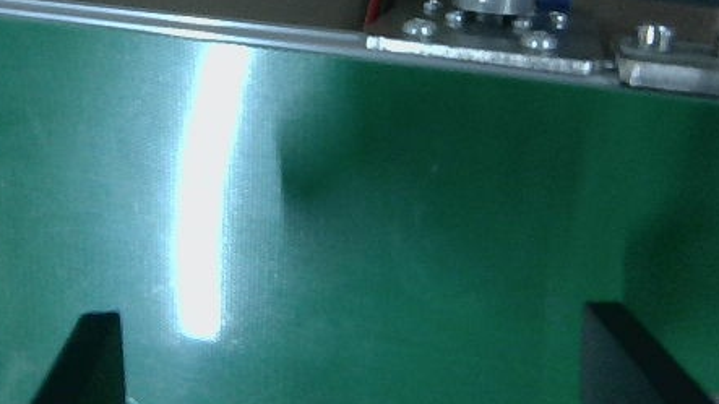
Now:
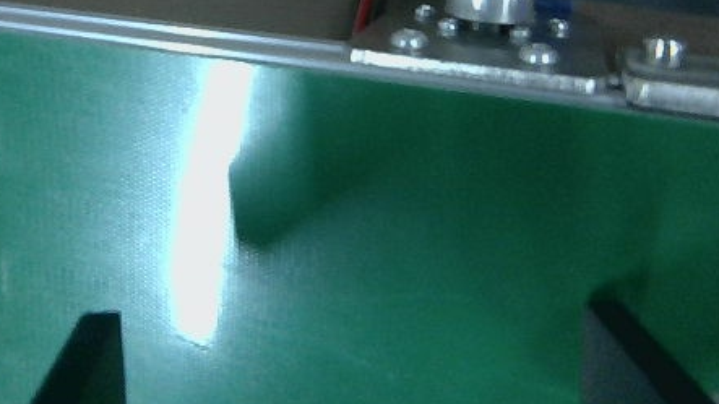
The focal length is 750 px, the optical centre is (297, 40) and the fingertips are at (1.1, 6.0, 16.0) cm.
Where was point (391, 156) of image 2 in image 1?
[402, 136]
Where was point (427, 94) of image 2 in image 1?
[437, 77]
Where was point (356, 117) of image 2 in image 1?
[368, 99]
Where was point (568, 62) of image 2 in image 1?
[567, 47]
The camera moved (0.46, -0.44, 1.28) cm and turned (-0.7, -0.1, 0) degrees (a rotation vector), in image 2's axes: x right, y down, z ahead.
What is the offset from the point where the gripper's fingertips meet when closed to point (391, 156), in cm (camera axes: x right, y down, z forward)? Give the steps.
Same point in image 1: (402, 136)
Lens distortion: small
Corrected for the turn = (402, 136) rotated by (0.7, 0.1, 0) degrees = (403, 127)
Disparity in y = 127 - 156 = -29 px
Pixels from centre = 127 - 40 = 87 px
Depth = (focal length × move down - pixels from centre × move ahead) / disparity = (750 × (-0.44) - 87 × 1.28) / (-29) = (-330 - 111.36) / (-29) = -441.36 / (-29) = 15.2 cm
Right of the camera = (x - centre x) × depth / focal length = (391 - 297) × 15.2 / 750 = 1.9 cm
Down from the camera = (y - centre y) × depth / focal length = (156 - 40) × 15.2 / 750 = 2.4 cm
From the fingertips = (right, down, depth) - fingertips = (1.9, 2.4, 15.2) - (1.1, 6.0, 16.0) = (0.8, -3.6, -0.8) cm
Would closing now pinch that exact spot? no
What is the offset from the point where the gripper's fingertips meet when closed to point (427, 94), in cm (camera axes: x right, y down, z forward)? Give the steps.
Same point in image 1: (437, 77)
Lens distortion: small
Corrected for the turn = (437, 77) rotated by (0.7, 0.1, 0) degrees = (438, 68)
Disparity in y = 68 - 94 = -26 px
Pixels from centre = 68 - 40 = 28 px
Depth = (focal length × move down - pixels from centre × move ahead) / disparity = (750 × (-0.44) - 28 × 1.28) / (-26) = (-330 - 35.84) / (-26) = -365.84 / (-26) = 14.1 cm
Right of the camera = (x - centre x) × depth / focal length = (427 - 297) × 14.1 / 750 = 2.4 cm
Down from the camera = (y - centre y) × depth / focal length = (94 - 40) × 14.1 / 750 = 1.0 cm
From the fingertips = (right, down, depth) - fingertips = (2.4, 1.0, 14.1) - (1.1, 6.0, 16.0) = (1.3, -5.0, -1.9) cm
Would closing now pinch that exact spot? no
